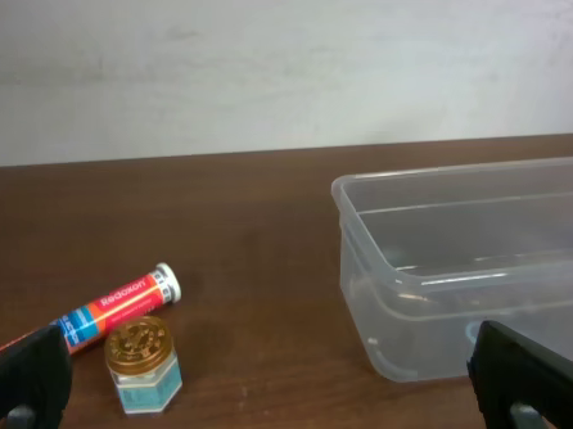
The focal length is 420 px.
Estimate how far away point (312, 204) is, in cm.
48.7
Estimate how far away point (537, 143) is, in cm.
63.5
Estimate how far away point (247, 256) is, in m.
0.406
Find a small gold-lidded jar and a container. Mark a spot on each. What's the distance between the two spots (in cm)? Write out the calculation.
Small gold-lidded jar: pixel (140, 356), depth: about 24.3 cm
Container: pixel (535, 244), depth: about 38.7 cm
Difference across the image: about 32.5 cm
Depth difference = 38.7 - 24.3 = 14.4 cm
Total distance = sqrt(difference across the image^2 + depth difference^2) = sqrt(32.5^2 + 14.4^2) = 35.5 cm
